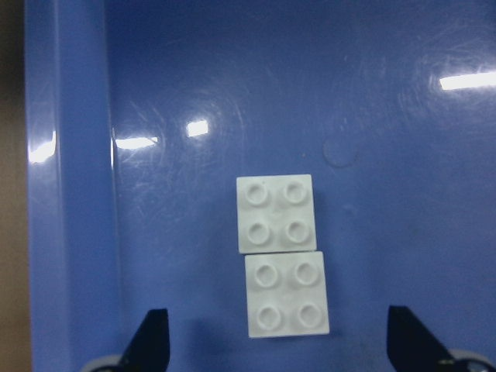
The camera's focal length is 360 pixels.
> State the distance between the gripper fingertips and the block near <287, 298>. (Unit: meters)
roughly 0.025 m
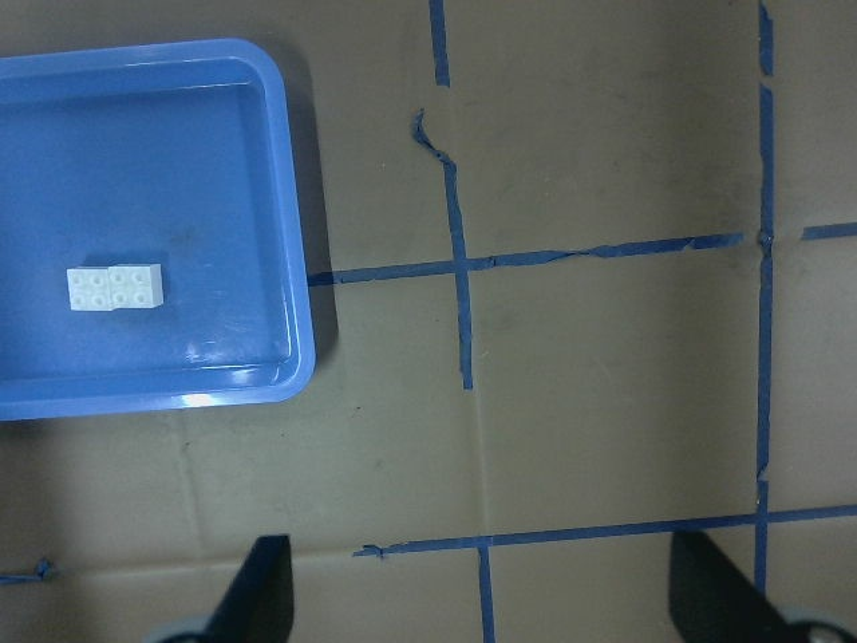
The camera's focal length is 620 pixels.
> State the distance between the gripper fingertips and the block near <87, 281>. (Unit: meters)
roughly 0.422 m
